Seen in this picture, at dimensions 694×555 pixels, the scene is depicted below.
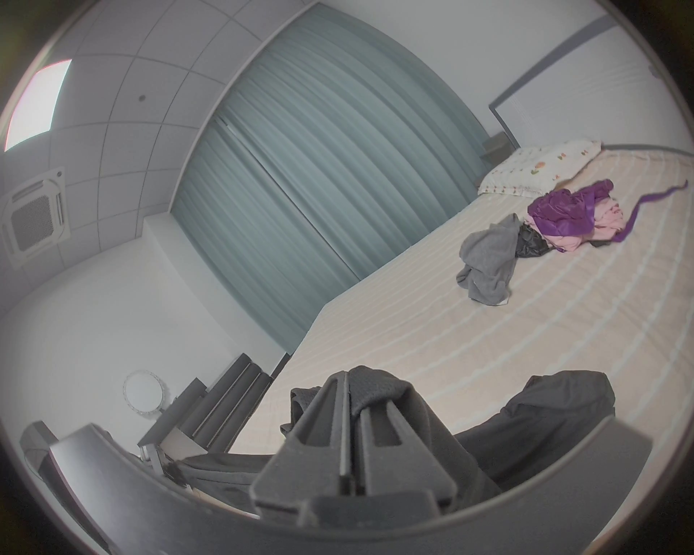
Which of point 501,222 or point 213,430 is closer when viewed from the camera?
point 501,222

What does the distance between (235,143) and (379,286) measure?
2.06 metres

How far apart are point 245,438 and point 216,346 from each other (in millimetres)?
2090

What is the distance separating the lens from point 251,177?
1.65 meters

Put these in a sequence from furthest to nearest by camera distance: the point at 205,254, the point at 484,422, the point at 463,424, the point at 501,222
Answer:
the point at 205,254 → the point at 501,222 → the point at 463,424 → the point at 484,422

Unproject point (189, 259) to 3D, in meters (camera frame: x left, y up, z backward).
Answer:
(2.176, 0.246, -2.120)

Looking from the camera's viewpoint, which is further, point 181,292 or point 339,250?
point 181,292

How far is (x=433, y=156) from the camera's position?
1.25 m

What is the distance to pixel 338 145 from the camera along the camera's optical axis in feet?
4.50

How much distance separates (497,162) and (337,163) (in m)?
1.31

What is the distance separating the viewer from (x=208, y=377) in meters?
1.87

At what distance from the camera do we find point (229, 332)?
83.24 inches

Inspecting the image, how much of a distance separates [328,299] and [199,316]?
1.82 m

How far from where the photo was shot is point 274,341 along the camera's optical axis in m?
2.55

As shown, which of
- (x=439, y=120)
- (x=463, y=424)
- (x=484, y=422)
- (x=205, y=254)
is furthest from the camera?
(x=205, y=254)

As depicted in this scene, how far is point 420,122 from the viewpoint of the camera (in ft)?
3.79

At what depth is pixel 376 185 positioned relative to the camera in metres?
1.45

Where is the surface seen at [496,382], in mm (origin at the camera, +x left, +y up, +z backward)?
(-255, -179, -239)

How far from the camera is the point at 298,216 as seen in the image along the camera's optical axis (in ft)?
5.61

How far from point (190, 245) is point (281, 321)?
1.76 meters

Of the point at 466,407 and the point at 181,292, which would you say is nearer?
the point at 466,407

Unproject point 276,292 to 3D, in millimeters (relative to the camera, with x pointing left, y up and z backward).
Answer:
(838, -177, -2167)

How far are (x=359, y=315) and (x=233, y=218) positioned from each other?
1878 millimetres
